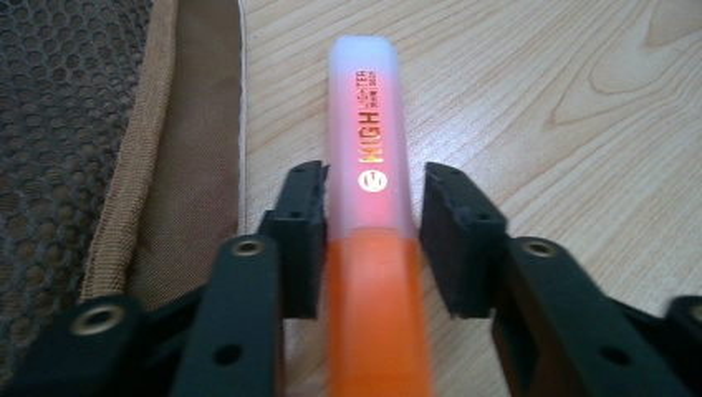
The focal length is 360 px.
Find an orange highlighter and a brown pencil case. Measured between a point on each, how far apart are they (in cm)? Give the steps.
Orange highlighter: at (370, 191), depth ≈ 9.4 cm
Brown pencil case: at (123, 149), depth ≈ 8.5 cm
Offset in the image plane ≈ 6.0 cm
Depth offset = 9.4 - 8.5 = 0.9 cm
Distance = √(offset in the image plane² + depth offset²) = √(6.0² + 0.9²) = 6.1 cm
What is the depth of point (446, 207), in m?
0.08
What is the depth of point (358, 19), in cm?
15.8
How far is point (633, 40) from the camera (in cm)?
15.8
